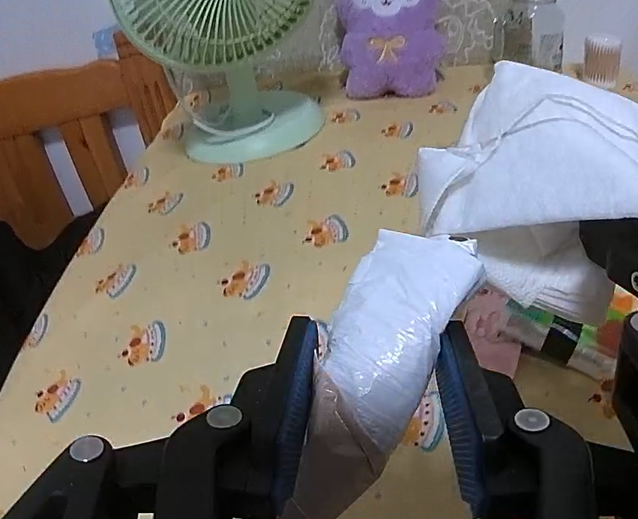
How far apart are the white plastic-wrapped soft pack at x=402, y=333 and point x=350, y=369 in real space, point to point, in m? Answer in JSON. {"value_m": 0.015}
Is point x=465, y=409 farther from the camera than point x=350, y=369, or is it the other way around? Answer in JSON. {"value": "point x=350, y=369"}
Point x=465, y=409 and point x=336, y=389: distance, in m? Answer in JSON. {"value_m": 0.033}
